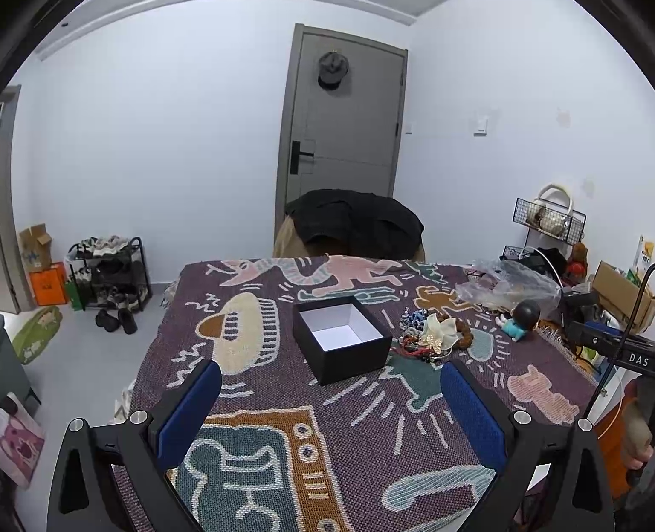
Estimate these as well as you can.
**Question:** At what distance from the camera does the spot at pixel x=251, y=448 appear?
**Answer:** Looks like 0.219 meters.

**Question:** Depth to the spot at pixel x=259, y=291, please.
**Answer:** The depth is 0.535 meters.

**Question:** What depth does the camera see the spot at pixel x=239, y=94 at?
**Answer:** I'd estimate 1.425 meters.

